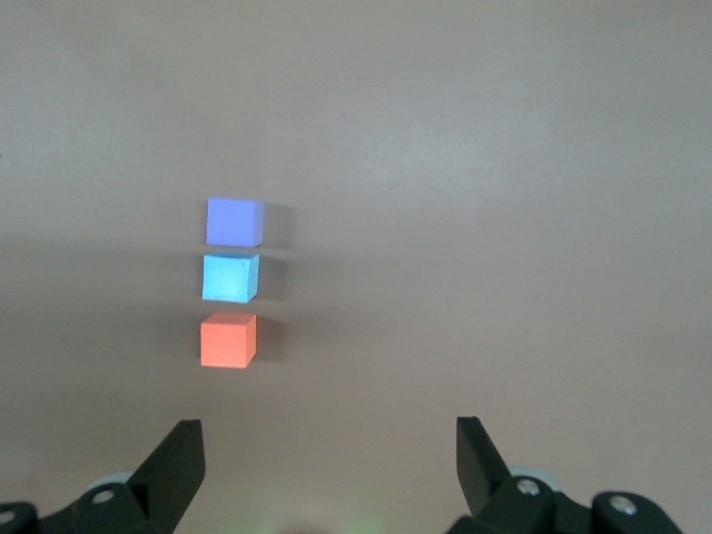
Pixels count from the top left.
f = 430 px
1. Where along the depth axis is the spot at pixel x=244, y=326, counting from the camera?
58.2 cm from the camera.
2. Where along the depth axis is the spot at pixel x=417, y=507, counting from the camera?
69.0 cm from the camera.
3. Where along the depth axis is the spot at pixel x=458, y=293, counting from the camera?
63.1 cm from the camera.
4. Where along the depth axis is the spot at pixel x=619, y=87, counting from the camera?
58.3 cm from the camera.
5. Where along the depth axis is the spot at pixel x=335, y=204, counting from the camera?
61.0 cm from the camera.
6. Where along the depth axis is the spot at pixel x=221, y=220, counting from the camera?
55.1 cm from the camera.
